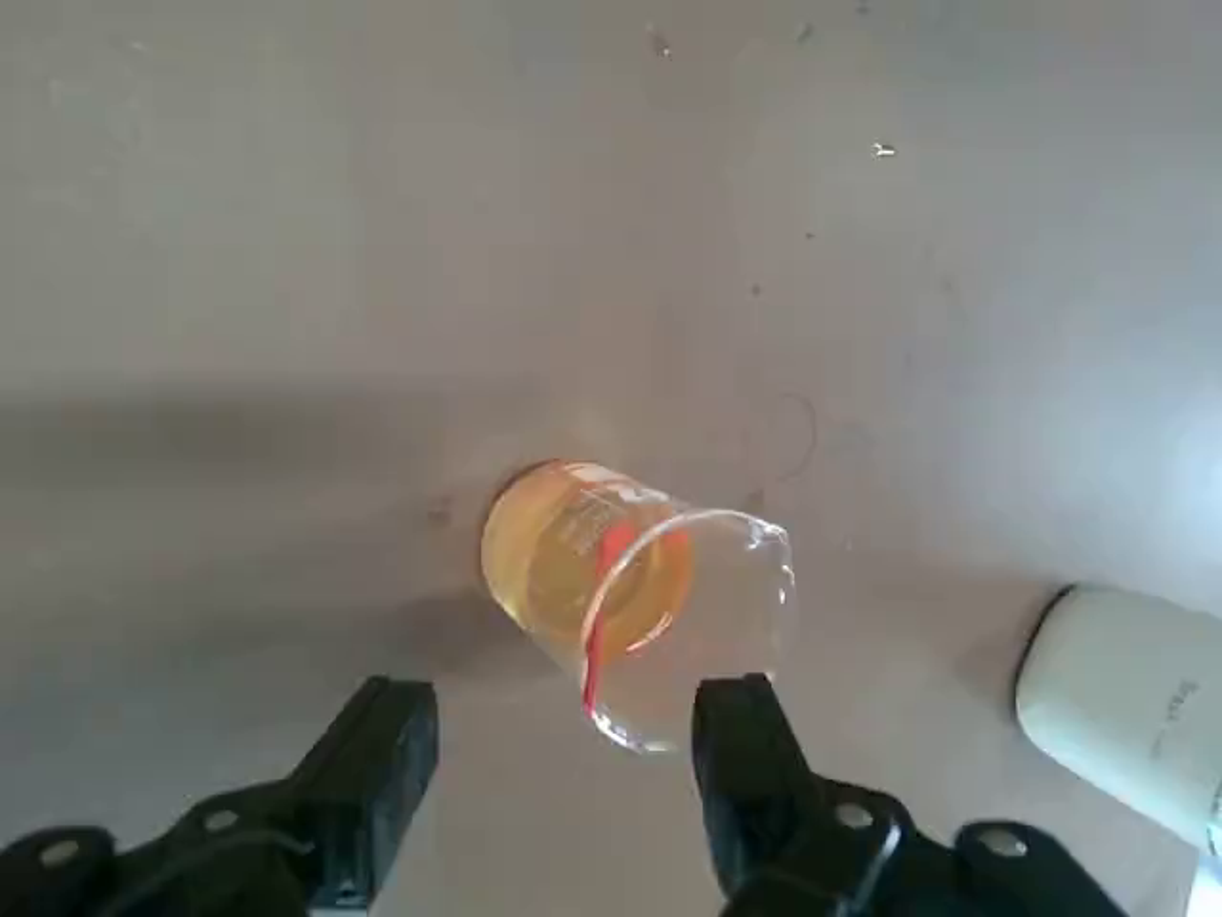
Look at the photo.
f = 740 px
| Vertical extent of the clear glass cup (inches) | 4 |
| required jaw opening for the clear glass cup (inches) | 3 |
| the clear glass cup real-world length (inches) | 4 |
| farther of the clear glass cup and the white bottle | white bottle |
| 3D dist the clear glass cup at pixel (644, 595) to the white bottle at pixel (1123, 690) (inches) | 13 |
